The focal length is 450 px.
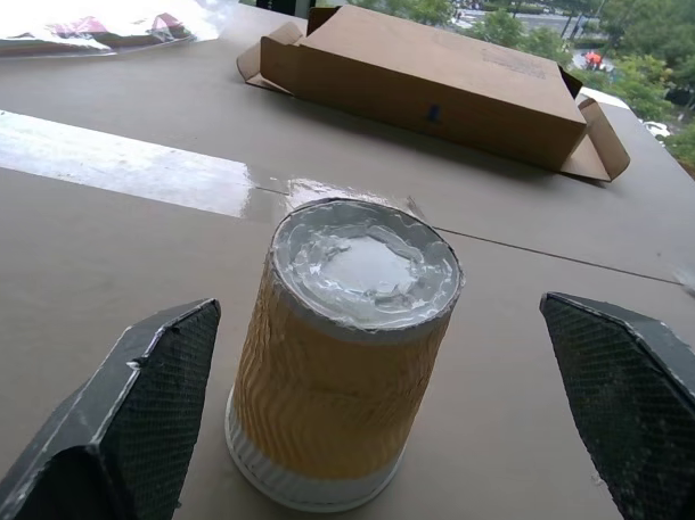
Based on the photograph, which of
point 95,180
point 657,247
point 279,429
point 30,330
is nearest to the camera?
point 279,429

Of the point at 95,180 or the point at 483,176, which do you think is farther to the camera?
the point at 483,176

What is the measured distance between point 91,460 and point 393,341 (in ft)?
0.20

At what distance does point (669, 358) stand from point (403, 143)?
30.4cm

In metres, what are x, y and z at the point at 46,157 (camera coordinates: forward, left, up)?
(0.250, 0.172, 0.059)

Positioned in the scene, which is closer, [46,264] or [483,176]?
[46,264]

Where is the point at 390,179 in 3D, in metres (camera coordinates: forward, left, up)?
(0.309, -0.029, 0.055)

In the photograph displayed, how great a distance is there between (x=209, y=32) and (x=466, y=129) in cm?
26.8

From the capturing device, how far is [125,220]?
0.737 feet

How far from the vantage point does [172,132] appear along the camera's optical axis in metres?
0.30

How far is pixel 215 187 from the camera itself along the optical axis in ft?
0.85

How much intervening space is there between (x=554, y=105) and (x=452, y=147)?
85 mm

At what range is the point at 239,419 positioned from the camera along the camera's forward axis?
132mm

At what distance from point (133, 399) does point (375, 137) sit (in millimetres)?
316

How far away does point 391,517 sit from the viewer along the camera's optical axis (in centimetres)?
13.5

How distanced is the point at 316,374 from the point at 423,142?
288 millimetres

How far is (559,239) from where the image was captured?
292 mm

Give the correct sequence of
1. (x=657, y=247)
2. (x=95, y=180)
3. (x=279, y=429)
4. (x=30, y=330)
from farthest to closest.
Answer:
1. (x=657, y=247)
2. (x=95, y=180)
3. (x=30, y=330)
4. (x=279, y=429)

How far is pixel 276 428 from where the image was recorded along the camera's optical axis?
119 millimetres

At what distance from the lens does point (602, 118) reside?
43.5 centimetres

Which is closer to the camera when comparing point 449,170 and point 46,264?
point 46,264

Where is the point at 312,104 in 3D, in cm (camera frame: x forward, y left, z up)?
(37.7, 2.9, 13.1)

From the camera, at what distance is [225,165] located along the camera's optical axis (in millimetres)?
280
